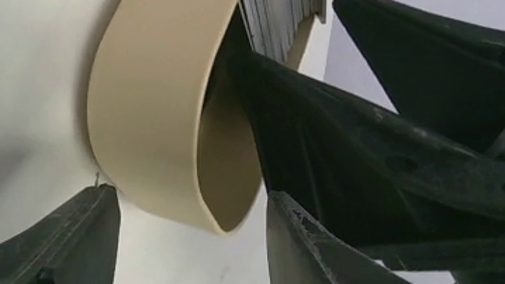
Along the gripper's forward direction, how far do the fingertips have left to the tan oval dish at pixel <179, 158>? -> About 0.6 inches.
